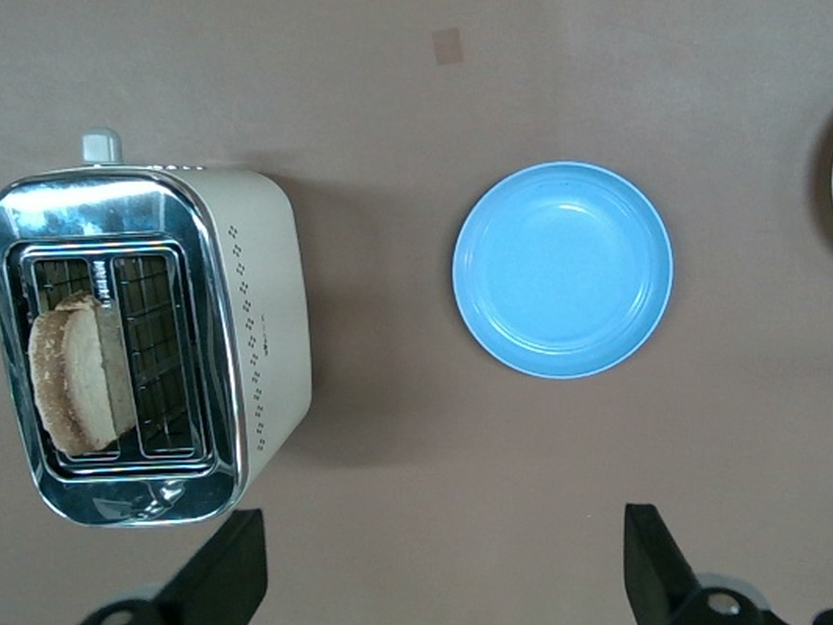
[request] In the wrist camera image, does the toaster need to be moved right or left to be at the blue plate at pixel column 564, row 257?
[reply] right
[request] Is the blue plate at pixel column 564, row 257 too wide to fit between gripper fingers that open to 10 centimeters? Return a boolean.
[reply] true
